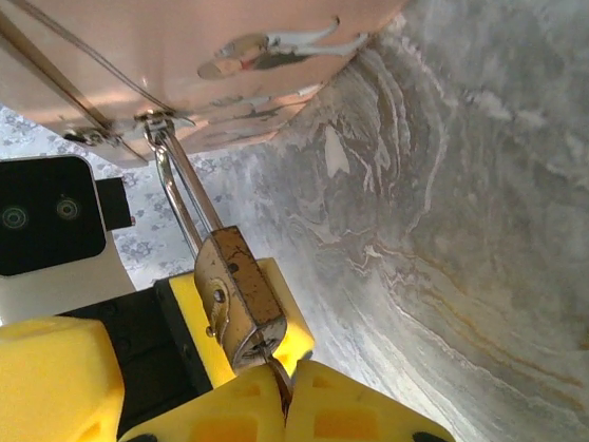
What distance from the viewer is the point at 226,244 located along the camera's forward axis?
0.299 feet

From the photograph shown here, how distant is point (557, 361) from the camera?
0.064 meters

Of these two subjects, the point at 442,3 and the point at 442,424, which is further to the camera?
the point at 442,424

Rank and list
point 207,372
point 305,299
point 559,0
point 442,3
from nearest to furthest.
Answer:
point 559,0 → point 442,3 → point 207,372 → point 305,299

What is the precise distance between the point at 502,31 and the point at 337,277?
11.7cm

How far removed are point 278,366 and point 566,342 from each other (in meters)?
0.054

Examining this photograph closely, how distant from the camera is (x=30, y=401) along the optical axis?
0.245ft

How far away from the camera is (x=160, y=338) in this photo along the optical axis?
5.95 inches

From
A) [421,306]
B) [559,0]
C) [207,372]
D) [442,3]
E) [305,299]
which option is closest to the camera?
[559,0]

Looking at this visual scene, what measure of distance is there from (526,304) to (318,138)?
4.02 inches

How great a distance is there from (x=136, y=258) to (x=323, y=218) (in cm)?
57.2

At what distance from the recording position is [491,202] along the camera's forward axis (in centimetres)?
7.2

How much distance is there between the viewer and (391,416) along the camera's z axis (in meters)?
0.068

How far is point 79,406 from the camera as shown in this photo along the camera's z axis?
0.074 m

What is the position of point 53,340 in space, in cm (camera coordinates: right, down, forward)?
(-4.7, 2.3, 7.8)

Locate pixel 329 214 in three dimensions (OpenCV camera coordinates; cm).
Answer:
(1.4, -0.2, 16.0)

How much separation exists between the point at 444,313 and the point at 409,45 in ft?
0.191

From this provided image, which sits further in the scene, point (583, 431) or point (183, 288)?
point (183, 288)

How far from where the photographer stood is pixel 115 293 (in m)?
0.167

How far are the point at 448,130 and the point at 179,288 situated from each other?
0.341ft

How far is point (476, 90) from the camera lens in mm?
70

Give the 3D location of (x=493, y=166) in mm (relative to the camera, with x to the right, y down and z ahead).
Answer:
(33, -9, 70)

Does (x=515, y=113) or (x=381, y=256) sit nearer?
(x=515, y=113)
